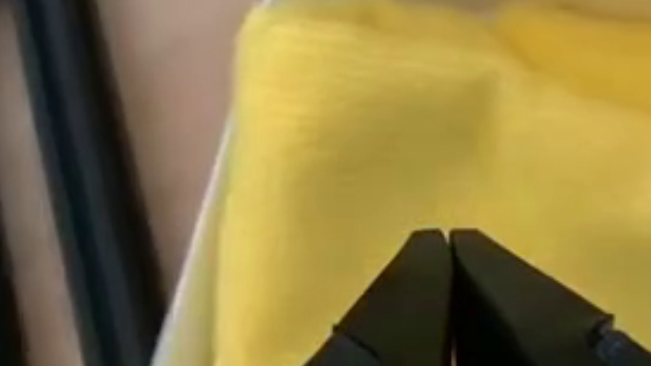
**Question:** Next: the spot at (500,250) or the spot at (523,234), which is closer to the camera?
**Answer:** The spot at (500,250).

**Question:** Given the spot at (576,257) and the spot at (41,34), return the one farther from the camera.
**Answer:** The spot at (41,34).

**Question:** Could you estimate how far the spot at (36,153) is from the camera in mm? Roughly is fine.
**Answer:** 265 millimetres.

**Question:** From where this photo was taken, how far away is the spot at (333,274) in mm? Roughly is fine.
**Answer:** 146 millimetres.

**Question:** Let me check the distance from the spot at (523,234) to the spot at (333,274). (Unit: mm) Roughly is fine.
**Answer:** 36 millimetres.

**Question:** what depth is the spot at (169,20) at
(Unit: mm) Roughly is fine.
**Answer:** 255 millimetres.

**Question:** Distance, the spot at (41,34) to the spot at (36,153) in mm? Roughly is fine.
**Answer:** 41 millimetres.

